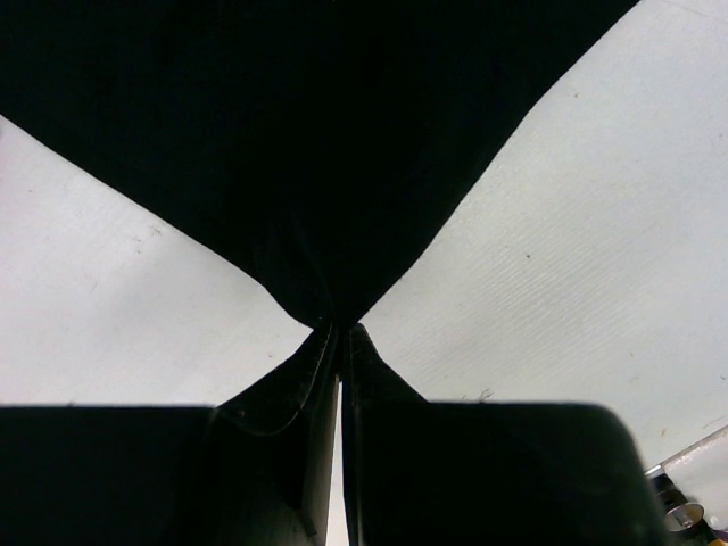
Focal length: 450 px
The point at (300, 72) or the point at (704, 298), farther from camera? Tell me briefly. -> The point at (704, 298), by depth.
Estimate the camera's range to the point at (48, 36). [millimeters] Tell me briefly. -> Roughly 151 mm.
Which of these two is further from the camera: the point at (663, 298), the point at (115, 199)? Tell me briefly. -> The point at (663, 298) is further away.
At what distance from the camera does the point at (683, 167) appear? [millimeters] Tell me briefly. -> I'd estimate 195 mm.
